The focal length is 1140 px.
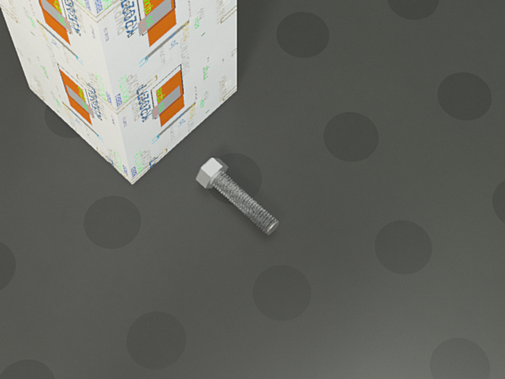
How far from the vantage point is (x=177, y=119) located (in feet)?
1.622

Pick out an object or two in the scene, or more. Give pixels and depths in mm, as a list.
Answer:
- bolt (235,194): 496 mm

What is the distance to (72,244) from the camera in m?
0.496

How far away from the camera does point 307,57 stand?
534 millimetres

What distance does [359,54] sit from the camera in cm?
53.5

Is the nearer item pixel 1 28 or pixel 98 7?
pixel 98 7

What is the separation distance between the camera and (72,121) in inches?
19.96

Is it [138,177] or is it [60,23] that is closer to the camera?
[60,23]

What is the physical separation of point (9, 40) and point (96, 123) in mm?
87

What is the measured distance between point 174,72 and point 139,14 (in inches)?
2.37

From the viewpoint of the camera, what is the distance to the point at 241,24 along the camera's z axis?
1.773 ft

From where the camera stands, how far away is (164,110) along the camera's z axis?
47.6 centimetres

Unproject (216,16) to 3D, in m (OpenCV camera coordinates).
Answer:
(-0.014, -0.068, 0.452)

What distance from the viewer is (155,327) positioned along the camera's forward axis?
18.99 inches

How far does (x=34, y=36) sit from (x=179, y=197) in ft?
0.325

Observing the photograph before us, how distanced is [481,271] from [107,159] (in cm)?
17.2

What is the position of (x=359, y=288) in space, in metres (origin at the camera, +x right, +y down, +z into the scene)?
(0.046, 0.043, 0.490)

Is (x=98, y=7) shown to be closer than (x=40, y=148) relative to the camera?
Yes
